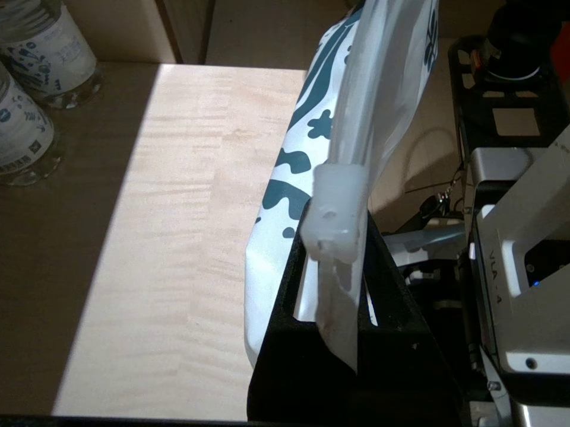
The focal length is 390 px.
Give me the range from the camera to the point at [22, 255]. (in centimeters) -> 30.7 cm.
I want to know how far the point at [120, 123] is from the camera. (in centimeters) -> 36.4 cm.
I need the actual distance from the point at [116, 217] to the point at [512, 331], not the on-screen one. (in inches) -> 15.3 in.
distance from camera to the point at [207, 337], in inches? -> 10.8 in.
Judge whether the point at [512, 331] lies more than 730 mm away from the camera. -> No.
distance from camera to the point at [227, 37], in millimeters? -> 1549 mm.
